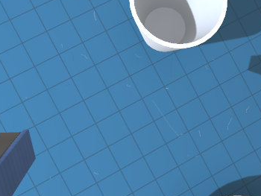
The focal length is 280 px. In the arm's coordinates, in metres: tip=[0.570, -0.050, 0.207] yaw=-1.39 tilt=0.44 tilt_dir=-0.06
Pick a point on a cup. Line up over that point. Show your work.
Cup: pixel (177, 1)
Spot straight below the gripper: (145, 105)
Error right in the picture ≈ 0.034 m
Error up in the picture ≈ 0.097 m
Picture right, in the arm's axes = (cos(yaw), sin(yaw)) = (cos(-1.39), sin(-1.39)) = (0.180, -0.984)
Picture up, in the arm's axes = (-sin(yaw), cos(yaw)) = (0.984, 0.180)
Move = error right * picture right + error up * picture up = 0.034 * (0.180, -0.984) + 0.097 * (0.984, 0.180) = (0.102, -0.016) m
New position = tip + move = (0.570, -0.050) + (0.102, -0.016) = (0.672, -0.066) m
Length of the move = sqrt(0.102^2 + (-0.016)^2) = 0.103 m
Lined up before moving (within 0.02 m)? 0.103 >= 0.02, so no
